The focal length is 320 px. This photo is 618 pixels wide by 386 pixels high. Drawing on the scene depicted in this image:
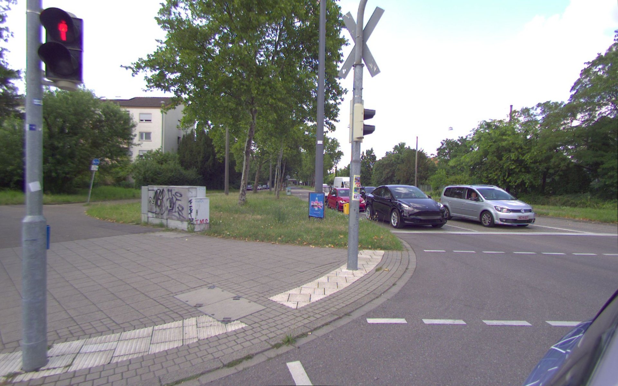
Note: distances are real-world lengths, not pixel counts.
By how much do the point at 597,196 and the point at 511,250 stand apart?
2699 centimetres

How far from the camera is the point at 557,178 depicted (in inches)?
1210

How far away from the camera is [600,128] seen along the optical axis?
24.3m

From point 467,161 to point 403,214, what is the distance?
89.3ft

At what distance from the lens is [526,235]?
10.1 metres

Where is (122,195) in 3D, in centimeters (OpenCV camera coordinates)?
(-1557, 48, 2724)

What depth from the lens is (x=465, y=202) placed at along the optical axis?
13837 millimetres

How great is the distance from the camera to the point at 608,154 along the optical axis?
25013 millimetres

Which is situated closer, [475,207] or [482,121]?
[475,207]

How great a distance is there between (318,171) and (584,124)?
25.6 m

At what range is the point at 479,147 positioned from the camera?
123ft

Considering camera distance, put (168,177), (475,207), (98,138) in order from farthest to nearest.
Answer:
(168,177)
(98,138)
(475,207)

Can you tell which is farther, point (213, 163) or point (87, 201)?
point (213, 163)

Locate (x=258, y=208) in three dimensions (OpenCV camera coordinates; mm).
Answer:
(-2402, 953, 16653)

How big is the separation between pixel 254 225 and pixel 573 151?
1096 inches

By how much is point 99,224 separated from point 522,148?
34.0 meters

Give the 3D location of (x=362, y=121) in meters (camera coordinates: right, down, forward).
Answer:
(1.11, -1.25, 6.14)

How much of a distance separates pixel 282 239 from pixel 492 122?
33.6m

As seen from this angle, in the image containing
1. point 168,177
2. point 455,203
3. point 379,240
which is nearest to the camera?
point 379,240

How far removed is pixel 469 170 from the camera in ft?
119

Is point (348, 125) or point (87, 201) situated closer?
point (87, 201)

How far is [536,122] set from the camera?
106 ft

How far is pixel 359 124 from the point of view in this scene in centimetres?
556
